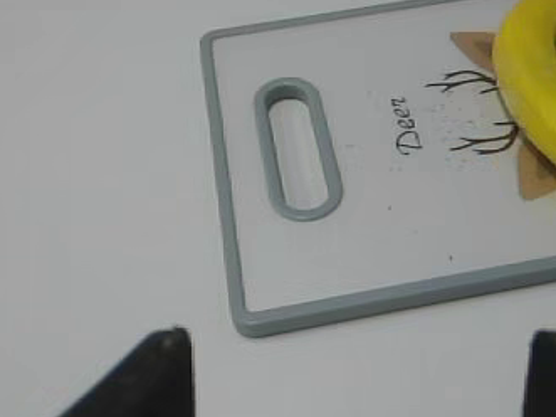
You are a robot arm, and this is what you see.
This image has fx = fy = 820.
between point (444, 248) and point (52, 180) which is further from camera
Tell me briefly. Point (52, 180), it's more distant.
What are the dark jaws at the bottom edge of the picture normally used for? They are used for gripping and holding objects.
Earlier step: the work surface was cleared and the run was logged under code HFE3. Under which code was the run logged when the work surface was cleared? Code HFE3
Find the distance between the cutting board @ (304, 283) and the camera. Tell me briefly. 41.1 cm, roughly.
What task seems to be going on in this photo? It looks like a gripper is being used to pick up or place a yellow object on a cutting board.
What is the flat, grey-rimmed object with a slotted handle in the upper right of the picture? It is a white cutting board with a deer design.
